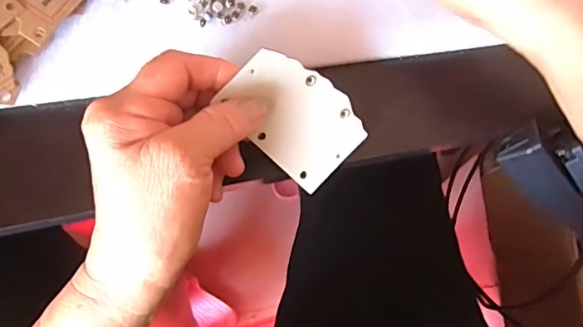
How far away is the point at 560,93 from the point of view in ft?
0.834

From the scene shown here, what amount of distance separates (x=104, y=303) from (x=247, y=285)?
80.6 cm

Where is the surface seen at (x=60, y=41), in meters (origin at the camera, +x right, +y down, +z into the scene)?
(-0.148, -0.078, 0.314)

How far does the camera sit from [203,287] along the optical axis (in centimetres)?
99.7

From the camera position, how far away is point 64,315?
9.33 inches

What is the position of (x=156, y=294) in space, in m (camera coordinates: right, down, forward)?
(-0.066, 0.064, 0.239)

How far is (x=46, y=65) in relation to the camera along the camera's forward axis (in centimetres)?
31.1

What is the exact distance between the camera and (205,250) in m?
1.014

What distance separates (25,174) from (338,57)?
0.690 ft

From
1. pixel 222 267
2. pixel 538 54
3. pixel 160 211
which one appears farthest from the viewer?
pixel 222 267

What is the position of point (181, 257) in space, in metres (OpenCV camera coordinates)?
(-0.053, 0.045, 0.237)

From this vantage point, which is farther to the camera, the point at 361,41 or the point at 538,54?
the point at 361,41

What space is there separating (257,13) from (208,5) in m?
0.033

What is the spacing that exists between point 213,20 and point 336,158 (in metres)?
0.120

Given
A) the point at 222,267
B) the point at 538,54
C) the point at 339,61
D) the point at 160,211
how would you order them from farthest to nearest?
the point at 222,267
the point at 339,61
the point at 538,54
the point at 160,211

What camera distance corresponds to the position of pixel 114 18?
0.321 metres

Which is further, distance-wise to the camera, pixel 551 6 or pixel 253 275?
pixel 253 275

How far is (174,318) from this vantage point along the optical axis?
808 millimetres

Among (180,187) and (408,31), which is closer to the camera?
(180,187)

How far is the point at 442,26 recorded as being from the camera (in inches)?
12.92

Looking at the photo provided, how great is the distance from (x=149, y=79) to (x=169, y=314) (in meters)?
0.643

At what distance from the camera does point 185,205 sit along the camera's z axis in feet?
0.758

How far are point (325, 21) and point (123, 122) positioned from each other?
0.518 feet
